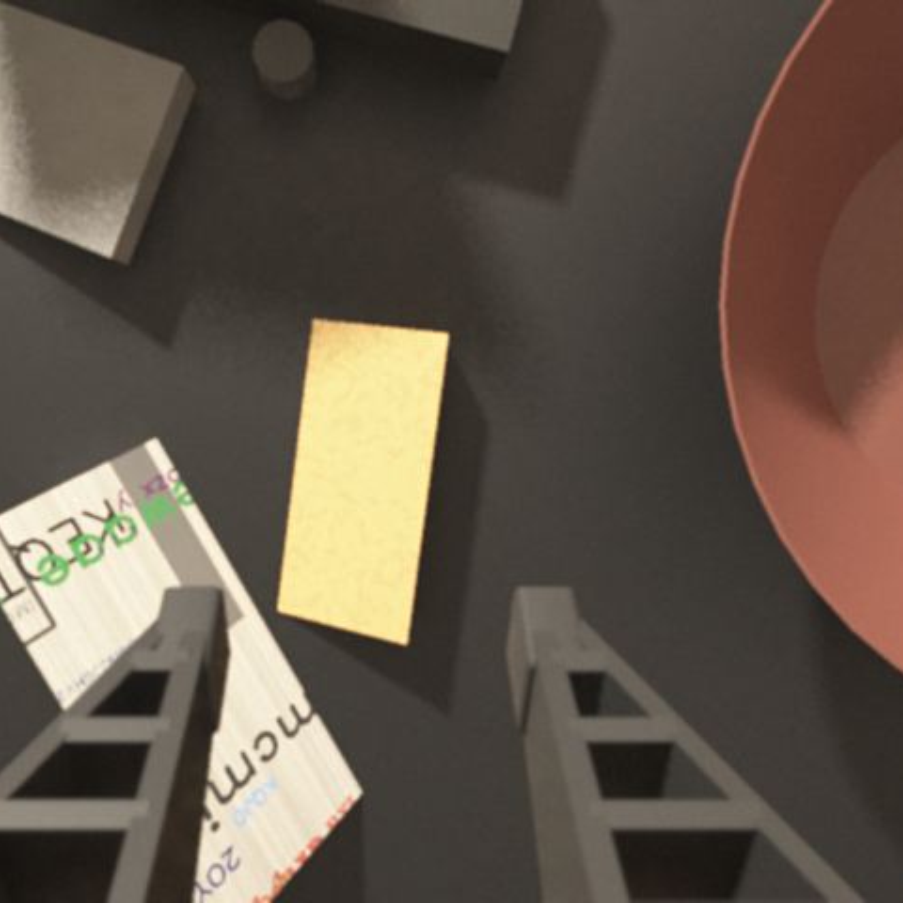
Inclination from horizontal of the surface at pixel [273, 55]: 0 degrees
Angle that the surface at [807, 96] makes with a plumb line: 38 degrees
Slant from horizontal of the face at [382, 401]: 26 degrees
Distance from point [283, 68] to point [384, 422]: 4.7 inches
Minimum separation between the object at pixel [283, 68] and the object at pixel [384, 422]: 2.9 inches
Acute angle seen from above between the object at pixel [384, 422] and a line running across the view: 82 degrees
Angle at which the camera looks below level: 83 degrees
